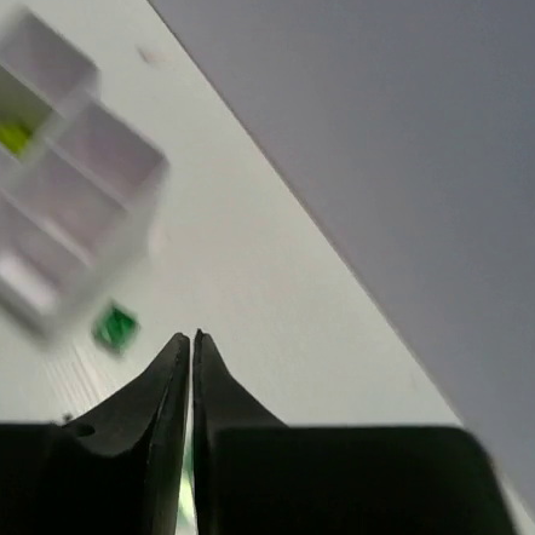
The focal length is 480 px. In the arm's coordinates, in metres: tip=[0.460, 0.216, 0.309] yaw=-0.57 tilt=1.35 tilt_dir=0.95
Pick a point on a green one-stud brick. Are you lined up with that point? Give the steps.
Green one-stud brick: pixel (116, 327)
Going straight down, the gripper lands at: (127, 456)
Offset right in the image ~ -0.021 m
Offset up in the image ~ 0.110 m
Image right, in the arm's axes = (cos(yaw), sin(yaw)) = (cos(-0.57), sin(-0.57)) = (0.842, -0.540)
Image up, in the arm's axes = (-sin(yaw), cos(yaw)) = (0.540, 0.842)
Move = offset right * image right + offset up * image up = -0.021 * (0.842, -0.540) + 0.110 * (0.540, 0.842) = (0.042, 0.104) m
Goal = tip + move = (0.460, 0.216) + (0.042, 0.104) = (0.502, 0.320) m
Length of the move = sqrt(0.042**2 + 0.104**2) = 0.112 m
Lined up (within 0.02 m)? 0.112 >= 0.02, so no
